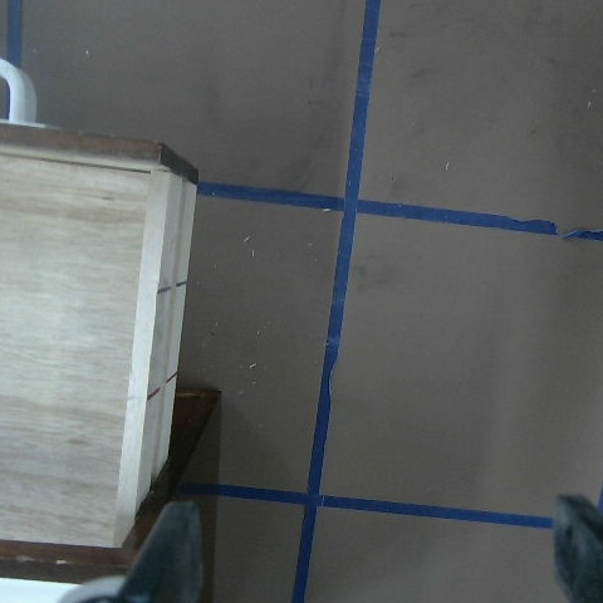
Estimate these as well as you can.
the white handle offset left or right ... 227 millimetres left.
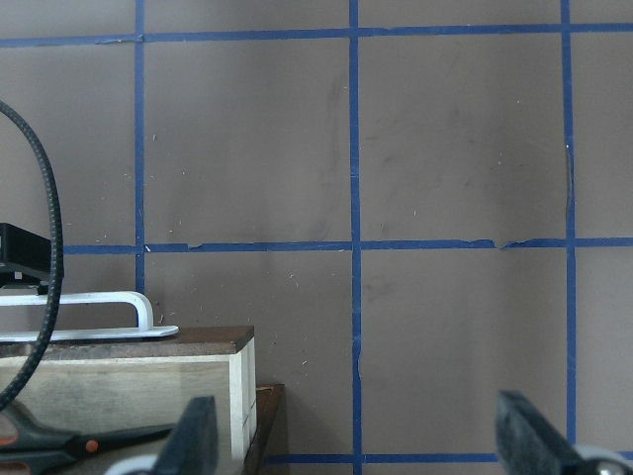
the scissors located at column 34, row 449 offset left or right ... 220 millimetres left.
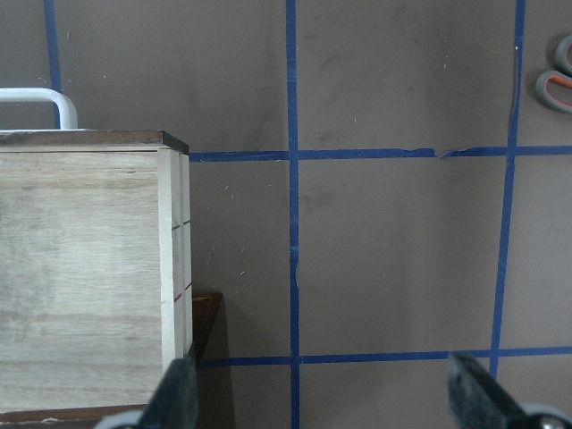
the white handle offset left or right ... 266 millimetres left.
